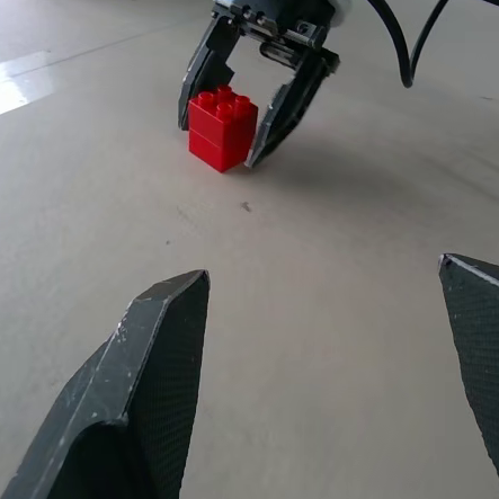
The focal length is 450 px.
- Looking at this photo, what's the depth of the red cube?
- 0.259 m
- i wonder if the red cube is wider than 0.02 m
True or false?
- true
